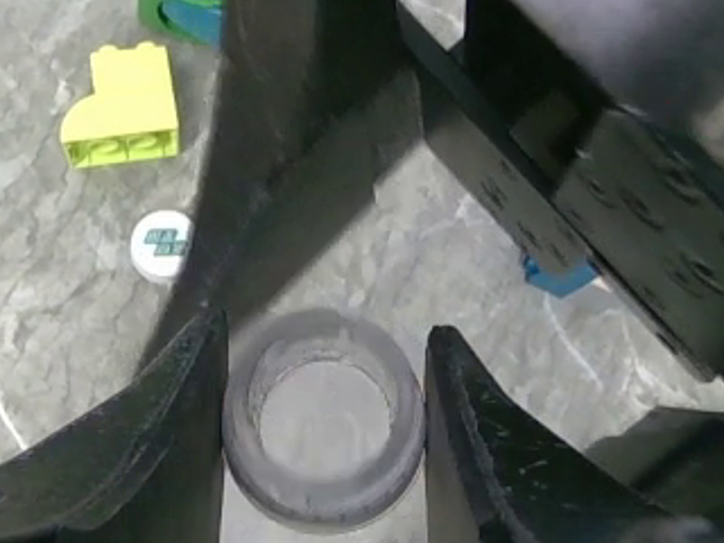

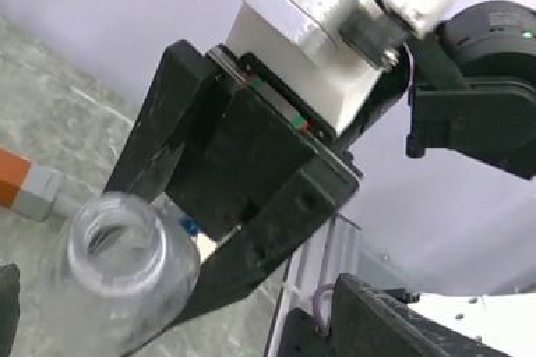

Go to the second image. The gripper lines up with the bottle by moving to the left.
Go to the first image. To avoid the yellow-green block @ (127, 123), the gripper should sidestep right.
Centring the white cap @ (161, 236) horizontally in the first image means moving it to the right.
